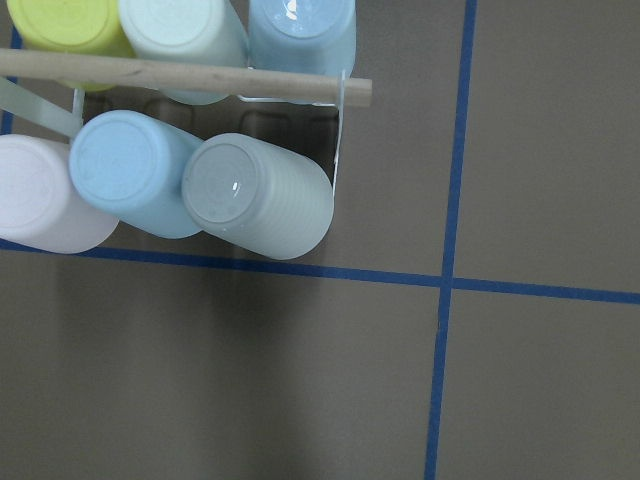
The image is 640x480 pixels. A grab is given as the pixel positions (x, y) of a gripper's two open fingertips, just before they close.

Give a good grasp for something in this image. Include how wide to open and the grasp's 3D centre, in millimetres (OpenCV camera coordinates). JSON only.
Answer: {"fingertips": [[202, 250], [226, 121]], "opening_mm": 78, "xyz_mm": [-63, -31, 274]}

